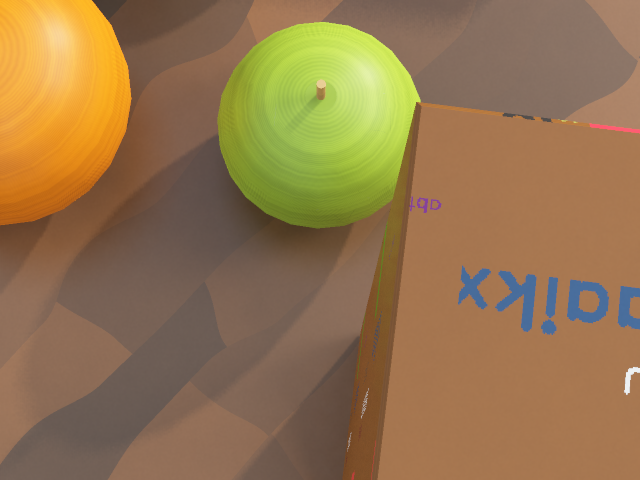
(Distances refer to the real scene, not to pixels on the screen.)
The direct distance between the spot at <309, 316> and the spot at <182, 87> works out to 3 inches.
In this photo, of the spot at <182, 87> and the spot at <584, 403>, the one closer to the camera is the spot at <584, 403>.
The depth at the spot at <354, 34> is 15 inches.
In this image, the depth of the spot at <309, 316> is roughly 16 inches.
The range from the camera to the spot at <97, 54> is 15 inches.
The spot at <30, 186> is at a depth of 15 inches.
Straight-line distance, the spot at <97, 54> to the spot at <473, 310>: 8 inches.
